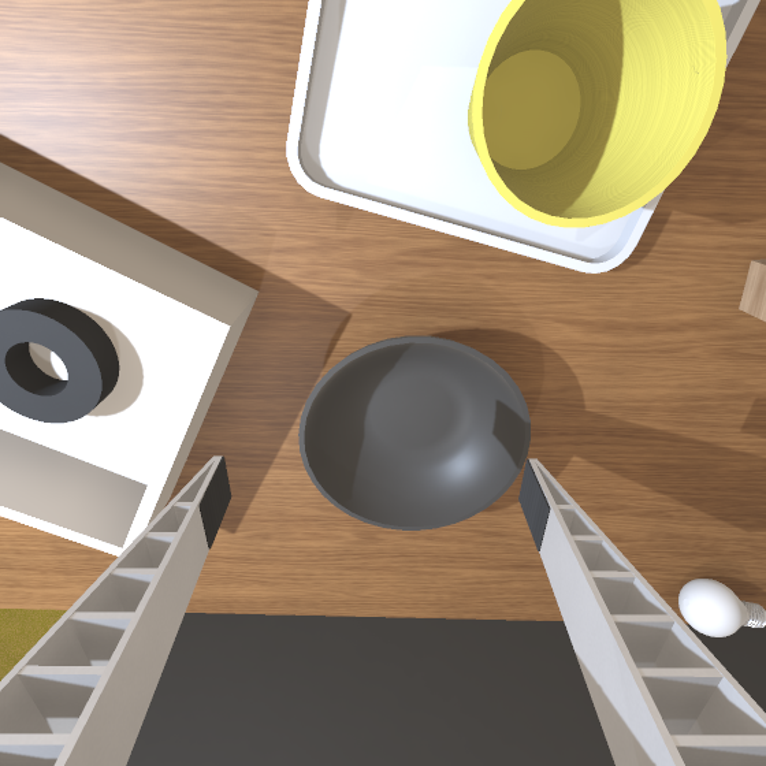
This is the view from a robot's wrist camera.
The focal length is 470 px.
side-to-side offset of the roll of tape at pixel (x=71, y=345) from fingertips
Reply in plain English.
The sideways correction needed to align the end effector with the roll of tape is 0.159 m left.
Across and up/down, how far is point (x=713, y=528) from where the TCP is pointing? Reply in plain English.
Aligning the claw with point (x=713, y=528) in the gripper's frame takes 0.236 m right and 0.142 m down.
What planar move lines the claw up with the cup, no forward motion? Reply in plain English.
You point straight at the cup after moving 0.092 m right and 0.115 m up.
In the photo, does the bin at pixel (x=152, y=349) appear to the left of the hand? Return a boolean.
true
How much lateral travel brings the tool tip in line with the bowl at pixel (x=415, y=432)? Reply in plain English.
The left/right gap between the gripper fingers and the bowl measures 0.023 m right.
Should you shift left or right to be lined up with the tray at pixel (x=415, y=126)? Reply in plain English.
From the hand's current position, the tray at pixel (x=415, y=126) is to the right.
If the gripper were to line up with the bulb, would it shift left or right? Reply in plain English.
Compared with the jaws, the bulb is off to the right.
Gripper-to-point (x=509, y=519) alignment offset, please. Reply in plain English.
Aiming the tool tip at point (x=509, y=519) without moving forward requires 0.091 m right and 0.134 m down.
